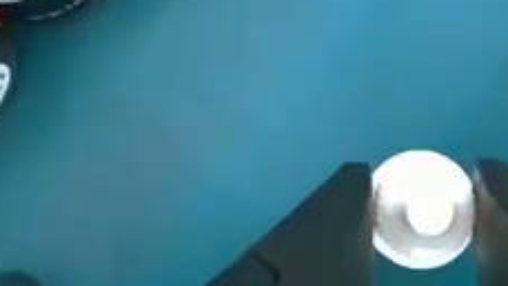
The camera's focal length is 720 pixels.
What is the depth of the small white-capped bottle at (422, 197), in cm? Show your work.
True span ≈ 1.7 cm
Opposite edges: (420, 149), (426, 268)
Apparent span = √((426 - 420)² + (268 - 149)²) = 119 px
Distance = focal length · true span / apparent span = 720 · 1.7 / 119 = 10.3 cm
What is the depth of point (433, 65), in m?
0.160
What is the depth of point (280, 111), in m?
0.159
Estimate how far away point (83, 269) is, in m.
0.156
